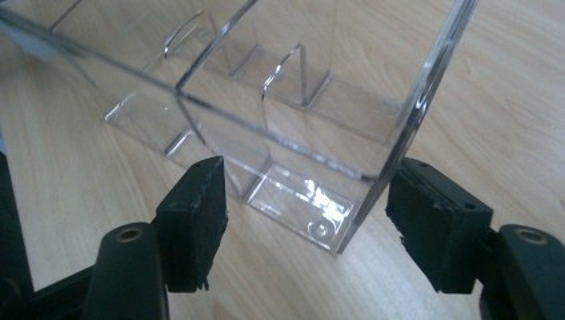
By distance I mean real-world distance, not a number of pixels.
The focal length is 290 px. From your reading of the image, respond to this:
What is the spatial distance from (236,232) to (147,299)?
6.22 inches

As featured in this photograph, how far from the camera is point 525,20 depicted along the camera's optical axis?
289mm

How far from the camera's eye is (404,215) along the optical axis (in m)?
0.088

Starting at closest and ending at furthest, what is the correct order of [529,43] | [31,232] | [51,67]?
1. [31,232]
2. [529,43]
3. [51,67]

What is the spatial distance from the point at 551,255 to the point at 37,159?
1.080ft

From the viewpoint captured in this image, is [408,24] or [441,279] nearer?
[441,279]

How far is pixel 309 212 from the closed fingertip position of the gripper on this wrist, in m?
0.103

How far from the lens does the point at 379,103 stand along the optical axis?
0.252 m

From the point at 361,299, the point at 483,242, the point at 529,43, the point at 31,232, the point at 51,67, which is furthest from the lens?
the point at 51,67

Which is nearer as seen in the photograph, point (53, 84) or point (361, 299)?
point (361, 299)

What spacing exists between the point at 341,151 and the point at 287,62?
0.366 ft

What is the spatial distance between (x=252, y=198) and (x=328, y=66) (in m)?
0.149

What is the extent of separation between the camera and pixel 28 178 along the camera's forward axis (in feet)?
0.792

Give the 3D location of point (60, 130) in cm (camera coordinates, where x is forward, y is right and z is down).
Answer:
(26.4, -20.4, -2.7)

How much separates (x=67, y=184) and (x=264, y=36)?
0.750 feet

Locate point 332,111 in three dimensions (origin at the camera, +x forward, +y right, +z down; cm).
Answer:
(25.1, 4.4, -4.2)

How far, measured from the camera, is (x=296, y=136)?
242 mm

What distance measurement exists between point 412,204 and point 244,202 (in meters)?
0.150

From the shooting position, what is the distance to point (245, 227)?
207mm

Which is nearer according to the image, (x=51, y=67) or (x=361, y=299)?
(x=361, y=299)

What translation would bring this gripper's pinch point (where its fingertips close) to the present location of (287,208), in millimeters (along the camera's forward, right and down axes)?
(100, -5, 29)

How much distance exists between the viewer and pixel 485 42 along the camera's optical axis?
0.279 metres

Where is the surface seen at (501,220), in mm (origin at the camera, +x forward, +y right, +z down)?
(197, 151, 42)

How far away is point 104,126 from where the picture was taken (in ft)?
0.862

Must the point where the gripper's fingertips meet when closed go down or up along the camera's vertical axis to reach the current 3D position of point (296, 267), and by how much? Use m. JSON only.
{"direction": "down", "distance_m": 0.065}

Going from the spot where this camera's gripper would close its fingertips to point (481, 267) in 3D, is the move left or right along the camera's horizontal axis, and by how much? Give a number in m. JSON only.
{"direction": "right", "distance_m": 0.038}

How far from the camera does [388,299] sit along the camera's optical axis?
0.179m
